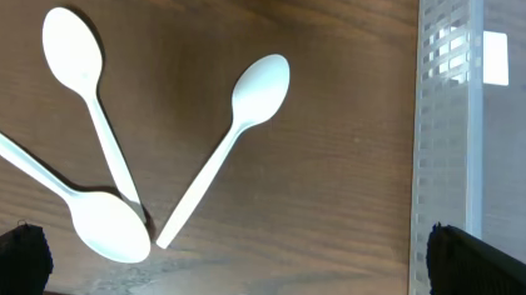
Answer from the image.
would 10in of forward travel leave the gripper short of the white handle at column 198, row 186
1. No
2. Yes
1. No
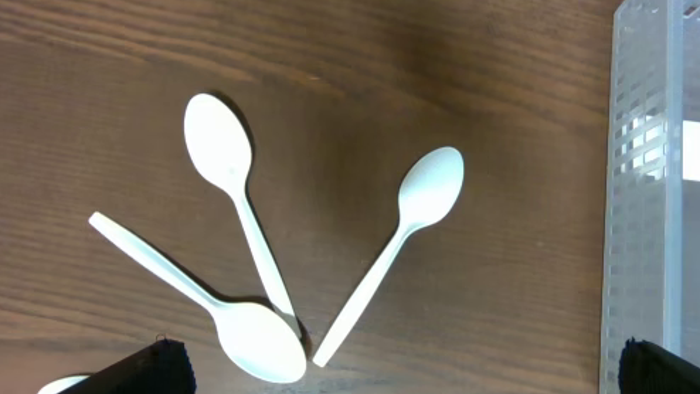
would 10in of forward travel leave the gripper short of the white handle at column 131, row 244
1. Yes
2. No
2. No
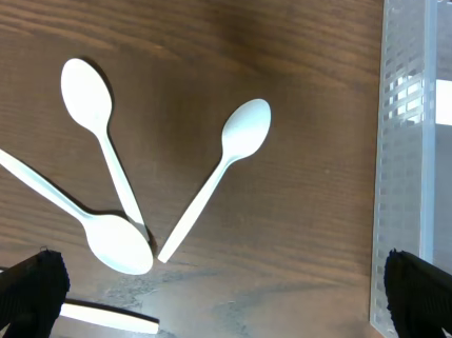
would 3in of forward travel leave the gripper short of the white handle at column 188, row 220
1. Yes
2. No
1. Yes
